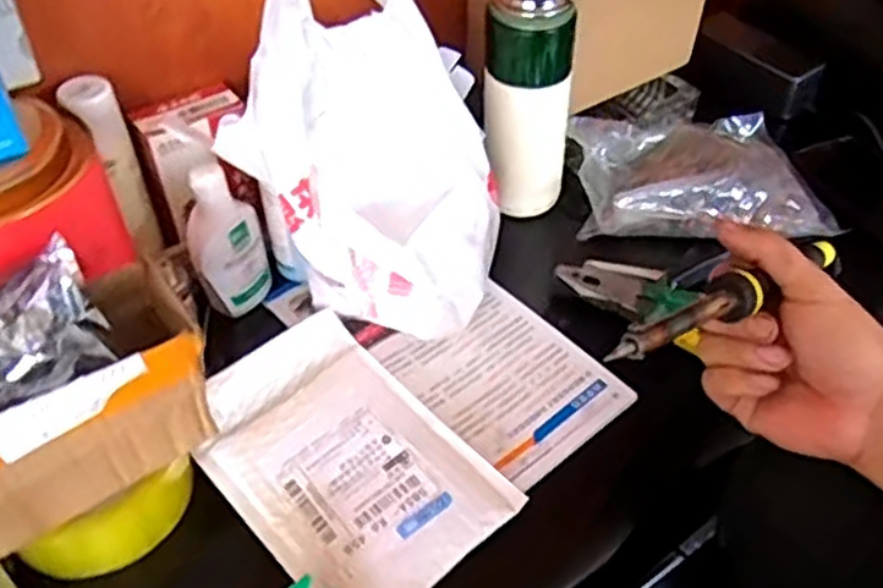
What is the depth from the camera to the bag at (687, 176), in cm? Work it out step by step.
Edges: (579, 230), (841, 228)
Real span parallel to the image plane ~ 22.1 cm
Apparent span = sqrt((841 - 579)**2 + (230 - 228)**2) = 262 px
Focal length ~ 840 px
Distance from the camera = focal length * real span / apparent span = 840 * 22.1 / 262 = 70.9 cm
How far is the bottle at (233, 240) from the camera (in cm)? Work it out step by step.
Edges: (202, 165), (244, 315)
Real span parallel to the image plane ~ 10.9 cm
Apparent span = sqrt((244 - 202)**2 + (315 - 165)**2) = 156 px
Distance from the camera = focal length * real span / apparent span = 840 * 10.9 / 156 = 58.7 cm
